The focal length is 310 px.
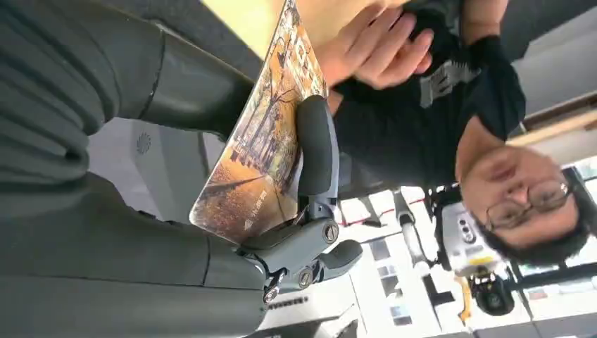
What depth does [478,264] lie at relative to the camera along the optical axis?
153.2 centimetres

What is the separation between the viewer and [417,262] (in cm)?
170.4

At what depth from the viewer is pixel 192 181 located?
3.971ft

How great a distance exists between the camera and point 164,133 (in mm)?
1184
